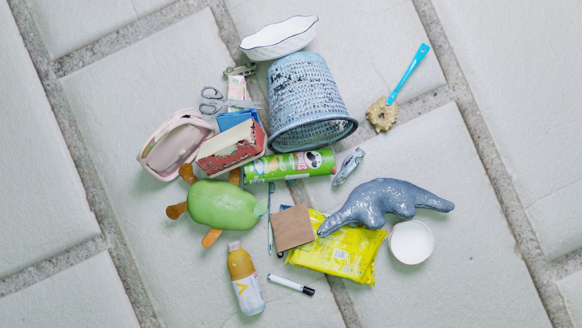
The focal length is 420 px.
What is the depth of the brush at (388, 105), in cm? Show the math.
Edges: (430, 47), (369, 121)
Physical span across the line of sight ≈ 24.7 cm
Span in pixels = √((430 - 369)² + (121 - 47)²) = 96 px
Distance = focal length × physical span / span in pixels = 420 × 24.7 / 96 = 108.1 cm
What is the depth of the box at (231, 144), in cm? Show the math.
Edges: (198, 165), (264, 132)
Physical span across the line of sight ≈ 17.9 cm
Span in pixels = √((264 - 198)² + (165 - 132)²) = 74 px
Distance = focal length × physical span / span in pixels = 420 × 17.9 / 74 = 101.6 cm
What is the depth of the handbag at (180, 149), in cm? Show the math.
Edges: (202, 115), (148, 171)
Physical span across the line of sight ≈ 18.7 cm
Span in pixels = √((202 - 148)² + (171 - 115)²) = 78 px
Distance = focal length × physical span / span in pixels = 420 × 18.7 / 78 = 100.7 cm
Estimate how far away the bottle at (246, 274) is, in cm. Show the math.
Edges: (232, 241), (256, 315)
Physical span across the line of sight ≈ 19.8 cm
Span in pixels = √((256 - 232)² + (315 - 241)²) = 78 px
Distance = focal length × physical span / span in pixels = 420 × 19.8 / 78 = 106.6 cm
